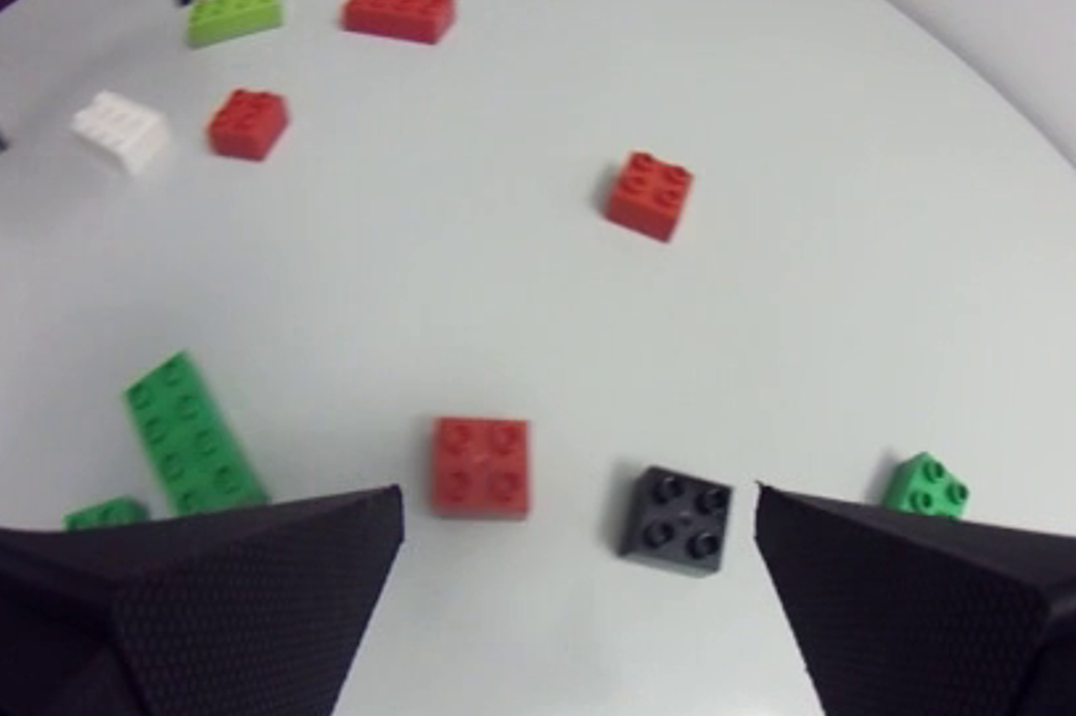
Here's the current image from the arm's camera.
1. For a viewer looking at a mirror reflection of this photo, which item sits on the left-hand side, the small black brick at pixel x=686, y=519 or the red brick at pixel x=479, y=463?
The small black brick
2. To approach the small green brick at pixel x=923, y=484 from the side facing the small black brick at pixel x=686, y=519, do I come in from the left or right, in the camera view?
Left
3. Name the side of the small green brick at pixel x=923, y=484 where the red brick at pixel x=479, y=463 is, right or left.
Left
